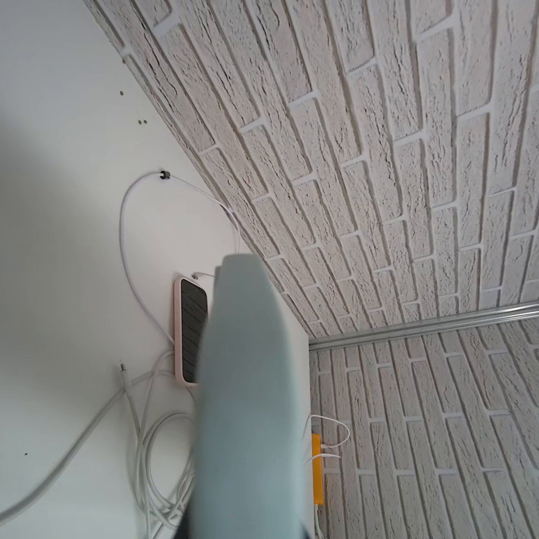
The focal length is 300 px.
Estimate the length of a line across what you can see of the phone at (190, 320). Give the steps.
Physical size ≈ 14.7 cm
Edges: (190, 280), (190, 386)
Apparent size = 386 − 280 = 106 px
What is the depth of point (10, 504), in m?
0.232
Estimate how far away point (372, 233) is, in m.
0.669
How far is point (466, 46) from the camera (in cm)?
41.6
